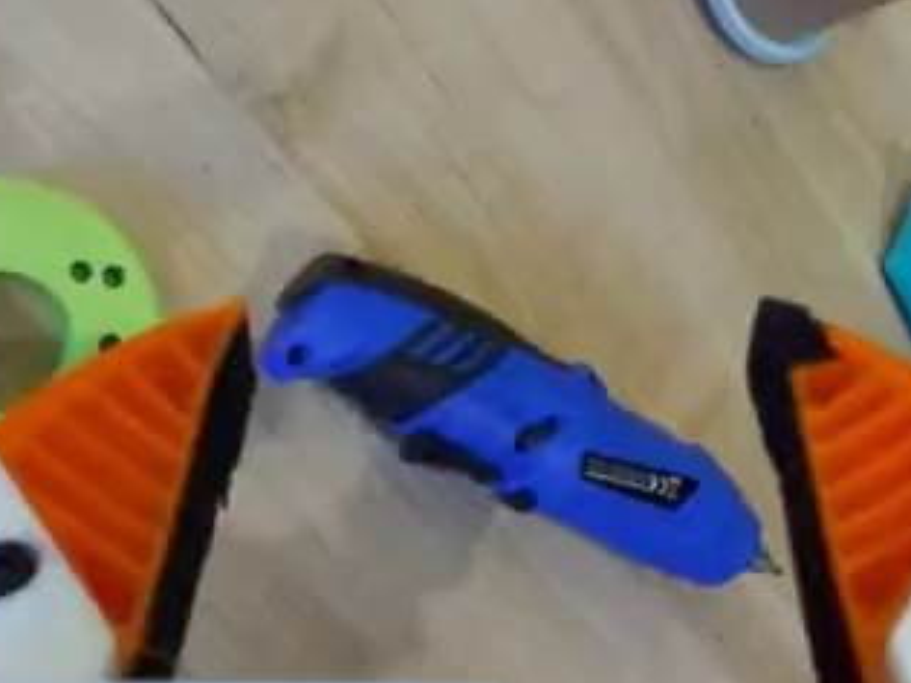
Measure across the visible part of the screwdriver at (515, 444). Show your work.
Real span ~ 4.9 cm
Endpoints: (489, 493), (560, 363)
Span in pixels = sqrt((560 - 489)**2 + (493 - 363)**2) = 148 px
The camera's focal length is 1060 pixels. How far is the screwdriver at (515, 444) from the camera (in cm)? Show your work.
Distance = focal length * real span / span in pixels = 1060 * 4.9 / 148 = 35.1 cm
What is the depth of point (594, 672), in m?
0.397
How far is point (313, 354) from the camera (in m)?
0.310
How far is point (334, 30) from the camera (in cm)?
35.2
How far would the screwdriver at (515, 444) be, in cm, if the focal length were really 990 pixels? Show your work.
Distance = focal length * real span / span in pixels = 990 * 4.9 / 148 = 32.8 cm
